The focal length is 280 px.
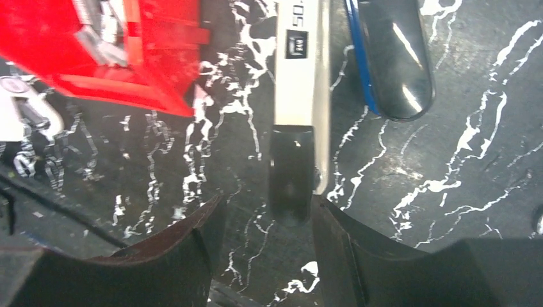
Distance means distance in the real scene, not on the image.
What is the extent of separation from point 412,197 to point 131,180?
26.2 centimetres

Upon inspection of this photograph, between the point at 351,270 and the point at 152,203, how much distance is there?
10.13 inches

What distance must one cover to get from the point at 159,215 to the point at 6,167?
0.22 meters

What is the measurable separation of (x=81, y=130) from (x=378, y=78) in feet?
0.94

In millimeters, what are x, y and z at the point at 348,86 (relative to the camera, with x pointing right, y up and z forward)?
(54, 49, 195)

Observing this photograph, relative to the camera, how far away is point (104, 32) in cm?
21.9

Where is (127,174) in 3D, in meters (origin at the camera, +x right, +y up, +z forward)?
(-0.149, -0.019, 0.284)

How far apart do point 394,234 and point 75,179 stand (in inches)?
13.13

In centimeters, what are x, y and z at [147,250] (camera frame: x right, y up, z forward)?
(-3.4, -2.5, 7.5)

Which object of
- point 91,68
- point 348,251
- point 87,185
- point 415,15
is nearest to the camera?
point 348,251

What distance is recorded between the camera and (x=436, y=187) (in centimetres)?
20.2

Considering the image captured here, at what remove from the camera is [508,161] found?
183 millimetres

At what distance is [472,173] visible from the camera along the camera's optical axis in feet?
0.63

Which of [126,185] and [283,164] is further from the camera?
[126,185]

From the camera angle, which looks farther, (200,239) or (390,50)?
(390,50)

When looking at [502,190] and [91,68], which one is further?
[91,68]

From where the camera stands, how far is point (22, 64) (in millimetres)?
193

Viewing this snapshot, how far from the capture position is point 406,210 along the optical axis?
0.702 feet

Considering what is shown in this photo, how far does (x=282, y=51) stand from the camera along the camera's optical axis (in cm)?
15.9

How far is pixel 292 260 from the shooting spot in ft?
0.86

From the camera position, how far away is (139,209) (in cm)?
29.7

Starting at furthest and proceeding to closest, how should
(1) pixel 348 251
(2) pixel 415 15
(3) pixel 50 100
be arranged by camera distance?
(3) pixel 50 100 > (2) pixel 415 15 > (1) pixel 348 251

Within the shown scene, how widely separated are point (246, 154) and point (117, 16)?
0.484 ft
